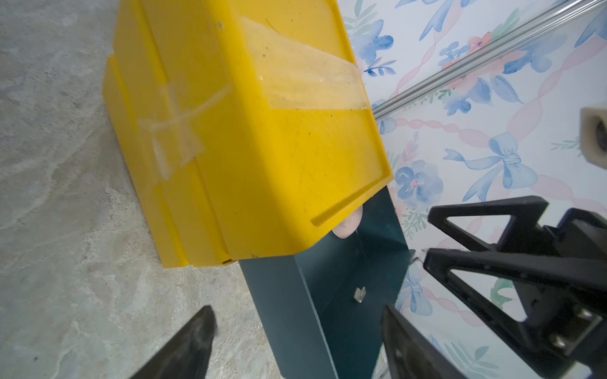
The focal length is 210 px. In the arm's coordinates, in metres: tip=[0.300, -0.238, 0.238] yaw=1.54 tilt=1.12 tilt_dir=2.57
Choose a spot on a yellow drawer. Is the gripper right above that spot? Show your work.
Yellow drawer: pixel (247, 133)
Going straight down, the gripper lands at: (153, 300)
Error right in the image ≈ -0.031 m (measured parallel to the ground, though from here the point appears right of the landing spot)
Error up in the image ≈ 0.079 m
Image right, in the arm's axes = (cos(yaw), sin(yaw)) = (cos(1.54), sin(1.54)) = (0.031, 1.000)
Image up, in the arm's axes = (-sin(yaw), cos(yaw)) = (-1.000, 0.031)
Move = error right × image right + error up × image up = -0.031 × (0.031, 1.000) + 0.079 × (-1.000, 0.031) = (-0.080, -0.029) m
Goal = tip + move = (0.300, -0.238) + (-0.080, -0.029) = (0.220, -0.267) m
Distance to move = √((-0.080)² + (-0.029)²) = 0.085 m
Lined up (within 0.02 m)? 0.085 ≥ 0.02, so no
